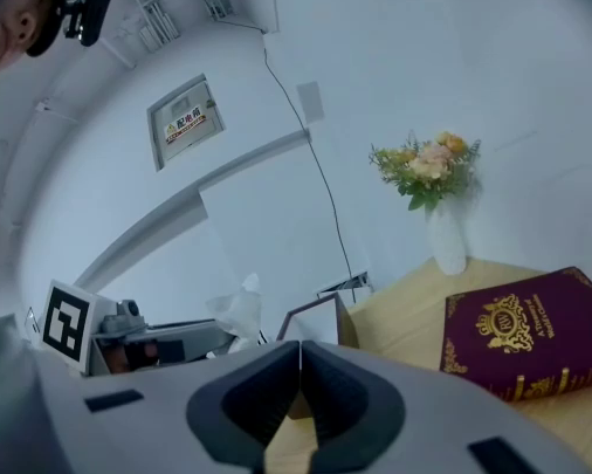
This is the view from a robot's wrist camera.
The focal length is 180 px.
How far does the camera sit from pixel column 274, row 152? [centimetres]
It's roughly 91.0 cm from the lens.
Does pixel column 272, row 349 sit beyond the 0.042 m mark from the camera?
yes
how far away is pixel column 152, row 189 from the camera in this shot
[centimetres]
Around 86.7 cm.
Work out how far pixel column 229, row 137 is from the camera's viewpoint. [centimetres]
Pixel column 229, row 137 sits about 85.7 cm away.
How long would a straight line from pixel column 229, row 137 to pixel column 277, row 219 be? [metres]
About 0.515 m.
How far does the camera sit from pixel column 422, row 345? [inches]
Close to 8.3 in.
